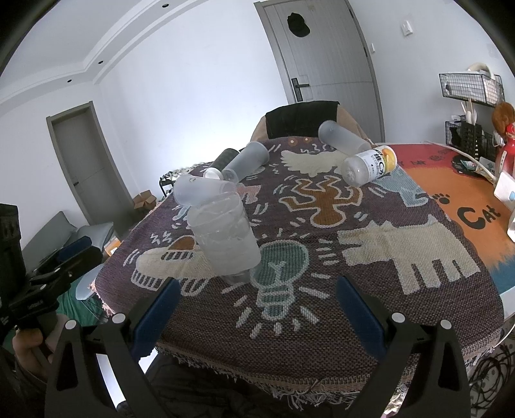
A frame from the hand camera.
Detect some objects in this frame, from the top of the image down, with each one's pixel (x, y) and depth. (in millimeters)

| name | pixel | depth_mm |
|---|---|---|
| clear plastic cup | [330, 133] | 541 |
| clear plastic cup | [255, 154] | 579 |
| clear plastic cup | [189, 190] | 457 |
| cardboard box | [145, 201] | 2491 |
| clear plastic cup | [220, 226] | 197 |
| cardboard box | [109, 248] | 1137 |
| patterned woven tablecloth | [286, 330] | 177 |

